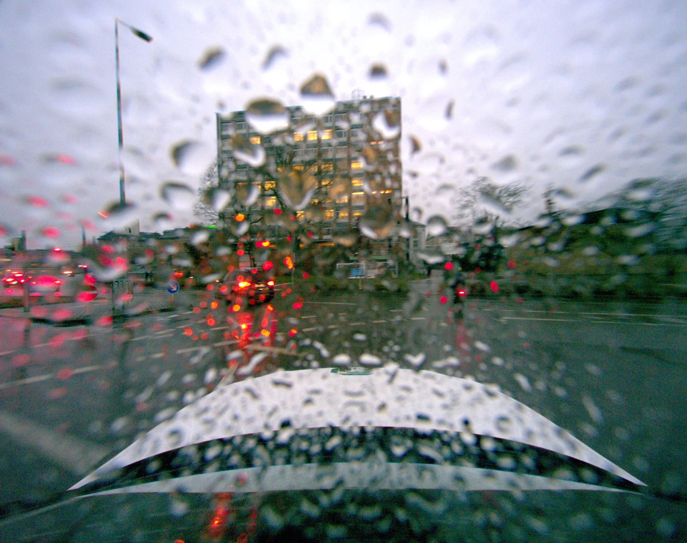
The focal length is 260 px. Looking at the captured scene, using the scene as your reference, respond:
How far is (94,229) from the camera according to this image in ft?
30.9

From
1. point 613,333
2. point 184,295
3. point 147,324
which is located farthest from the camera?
point 184,295

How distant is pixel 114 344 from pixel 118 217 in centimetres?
500

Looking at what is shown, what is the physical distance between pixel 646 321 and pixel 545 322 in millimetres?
3137

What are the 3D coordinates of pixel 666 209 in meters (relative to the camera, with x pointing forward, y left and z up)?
(19.51, -24.13, 4.52)

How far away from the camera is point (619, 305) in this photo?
560 inches

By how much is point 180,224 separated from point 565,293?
69.0ft

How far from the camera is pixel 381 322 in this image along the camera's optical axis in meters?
7.81

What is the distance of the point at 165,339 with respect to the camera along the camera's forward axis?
11422 millimetres

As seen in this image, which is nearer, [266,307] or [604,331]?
[604,331]

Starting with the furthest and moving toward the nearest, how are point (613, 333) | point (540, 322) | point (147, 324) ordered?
point (147, 324) > point (540, 322) > point (613, 333)

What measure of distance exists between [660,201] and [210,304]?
98.8 ft

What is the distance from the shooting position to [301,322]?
797 cm

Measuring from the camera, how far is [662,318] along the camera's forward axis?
7.94 m

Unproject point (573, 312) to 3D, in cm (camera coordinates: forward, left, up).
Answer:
(938, -821, -151)

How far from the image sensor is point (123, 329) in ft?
31.4

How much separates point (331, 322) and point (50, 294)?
940cm

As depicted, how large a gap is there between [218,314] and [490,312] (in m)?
9.94

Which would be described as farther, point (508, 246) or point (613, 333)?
point (508, 246)

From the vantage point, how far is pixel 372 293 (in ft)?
60.8

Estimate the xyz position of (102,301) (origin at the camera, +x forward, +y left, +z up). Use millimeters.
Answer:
(9309, 8883, -1113)

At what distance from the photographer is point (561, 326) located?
22.7ft

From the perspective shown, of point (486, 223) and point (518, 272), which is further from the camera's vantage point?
point (486, 223)
